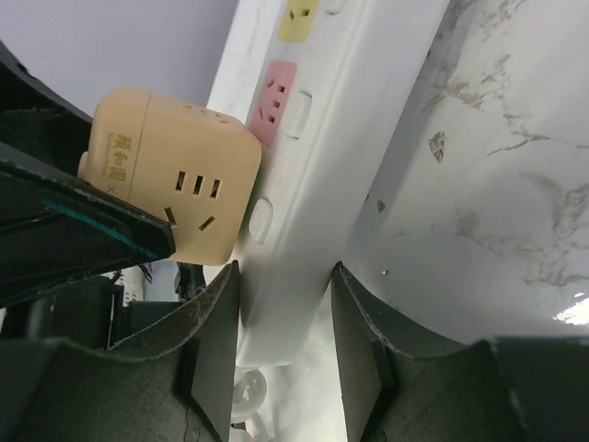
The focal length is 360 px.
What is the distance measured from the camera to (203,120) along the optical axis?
0.132 meters

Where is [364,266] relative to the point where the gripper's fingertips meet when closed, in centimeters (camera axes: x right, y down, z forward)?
(3.3, -0.2, 0.5)

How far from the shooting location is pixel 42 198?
109 millimetres

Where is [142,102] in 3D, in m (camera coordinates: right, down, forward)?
(-0.052, -0.041, 0.124)

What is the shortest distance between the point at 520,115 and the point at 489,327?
0.201 feet

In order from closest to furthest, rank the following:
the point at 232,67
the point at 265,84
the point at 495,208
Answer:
the point at 495,208 < the point at 265,84 < the point at 232,67

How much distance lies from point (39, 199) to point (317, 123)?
90 millimetres

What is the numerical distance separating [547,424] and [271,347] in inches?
4.88

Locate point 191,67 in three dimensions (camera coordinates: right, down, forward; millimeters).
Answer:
(-136, -207, 479)

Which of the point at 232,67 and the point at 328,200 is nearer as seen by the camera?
the point at 328,200

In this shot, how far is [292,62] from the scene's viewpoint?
135mm

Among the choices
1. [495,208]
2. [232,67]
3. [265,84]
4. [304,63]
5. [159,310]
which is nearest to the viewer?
[495,208]

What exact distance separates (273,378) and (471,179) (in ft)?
0.537

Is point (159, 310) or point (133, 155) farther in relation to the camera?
point (159, 310)

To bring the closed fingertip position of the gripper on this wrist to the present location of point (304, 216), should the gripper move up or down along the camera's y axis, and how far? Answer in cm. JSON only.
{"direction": "up", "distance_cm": 2.3}

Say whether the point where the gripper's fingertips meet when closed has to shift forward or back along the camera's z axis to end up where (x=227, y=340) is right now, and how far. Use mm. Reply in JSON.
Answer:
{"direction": "back", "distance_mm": 44}

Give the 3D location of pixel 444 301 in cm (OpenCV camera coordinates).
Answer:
(4.9, 2.6, 11.7)

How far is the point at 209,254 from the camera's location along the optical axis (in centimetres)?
14.3

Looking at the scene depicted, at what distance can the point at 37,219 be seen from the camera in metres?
0.112

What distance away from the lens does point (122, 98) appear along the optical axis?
4.77 inches

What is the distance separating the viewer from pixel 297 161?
122mm

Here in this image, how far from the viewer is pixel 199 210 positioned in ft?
0.443

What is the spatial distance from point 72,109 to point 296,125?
113 mm

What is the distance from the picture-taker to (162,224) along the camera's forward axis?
0.126 metres

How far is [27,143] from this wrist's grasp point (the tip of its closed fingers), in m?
0.132

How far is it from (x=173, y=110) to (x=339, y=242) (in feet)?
0.251

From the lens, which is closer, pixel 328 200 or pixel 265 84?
pixel 328 200
